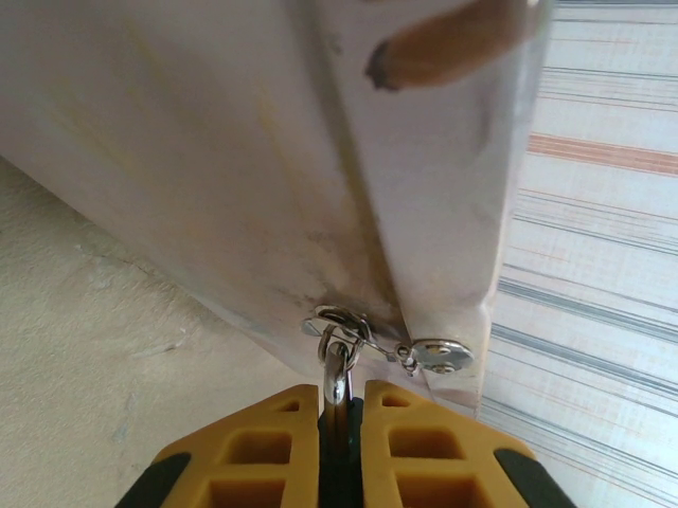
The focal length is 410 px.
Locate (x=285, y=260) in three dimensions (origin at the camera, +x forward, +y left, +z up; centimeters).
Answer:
(7.9, 0.9, -0.2)

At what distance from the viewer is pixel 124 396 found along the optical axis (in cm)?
14.9

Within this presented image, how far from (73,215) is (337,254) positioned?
0.291 ft

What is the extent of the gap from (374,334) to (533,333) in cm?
62.4

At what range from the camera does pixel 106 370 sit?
140 millimetres

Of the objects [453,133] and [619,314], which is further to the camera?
[619,314]

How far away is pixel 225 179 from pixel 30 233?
0.08 metres

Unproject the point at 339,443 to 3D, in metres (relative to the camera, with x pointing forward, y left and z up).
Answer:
(0.072, -0.001, -0.034)

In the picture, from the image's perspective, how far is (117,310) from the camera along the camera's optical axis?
0.449ft

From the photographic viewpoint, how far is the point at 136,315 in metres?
0.14

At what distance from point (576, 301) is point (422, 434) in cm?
63.9

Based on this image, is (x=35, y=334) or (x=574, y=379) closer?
(x=35, y=334)

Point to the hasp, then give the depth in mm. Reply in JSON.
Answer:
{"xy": [440, 354], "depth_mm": 86}

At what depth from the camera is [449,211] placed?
4.9 centimetres

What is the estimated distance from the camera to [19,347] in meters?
0.11

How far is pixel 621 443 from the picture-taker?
0.58 metres

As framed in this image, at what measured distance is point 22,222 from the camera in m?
0.10

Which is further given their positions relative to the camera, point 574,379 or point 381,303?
point 574,379
